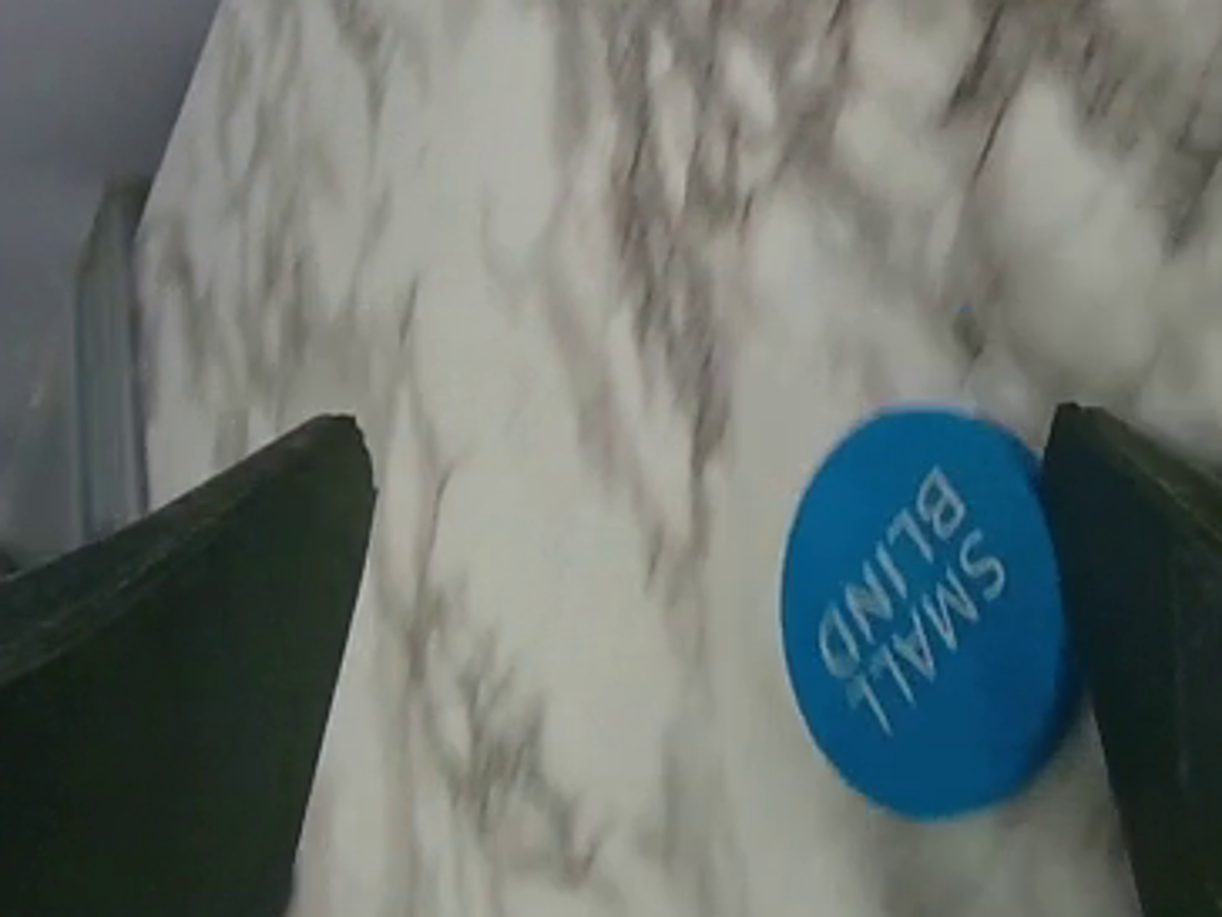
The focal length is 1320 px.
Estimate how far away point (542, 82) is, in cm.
27.8
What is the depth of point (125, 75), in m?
0.593
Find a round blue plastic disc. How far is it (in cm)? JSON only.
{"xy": [934, 680], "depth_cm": 15.4}
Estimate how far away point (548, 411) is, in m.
0.255
